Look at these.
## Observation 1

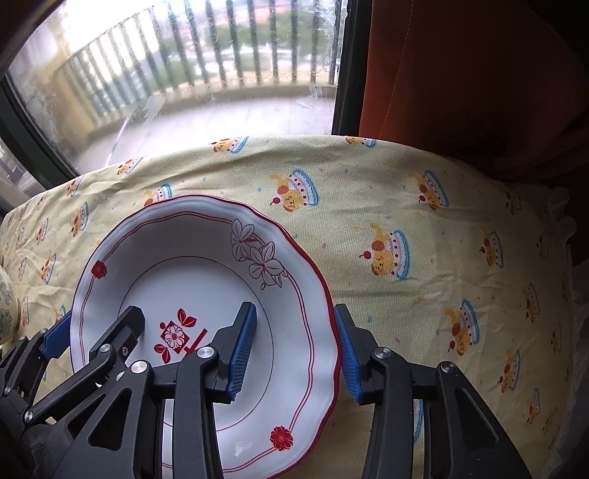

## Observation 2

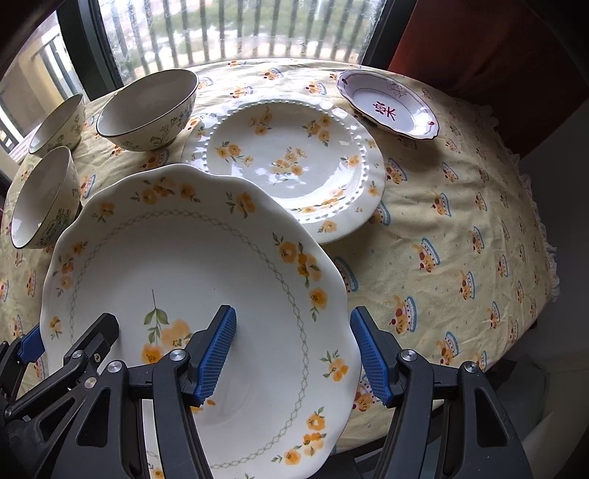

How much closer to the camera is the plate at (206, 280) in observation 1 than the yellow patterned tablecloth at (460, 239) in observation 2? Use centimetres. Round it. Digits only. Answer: 11
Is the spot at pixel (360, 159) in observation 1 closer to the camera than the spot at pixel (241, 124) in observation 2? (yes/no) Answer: Yes
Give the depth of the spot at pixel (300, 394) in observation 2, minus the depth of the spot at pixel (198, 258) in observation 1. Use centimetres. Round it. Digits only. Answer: -3
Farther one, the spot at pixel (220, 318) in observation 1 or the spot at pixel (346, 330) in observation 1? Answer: spot at pixel (220, 318) in observation 1
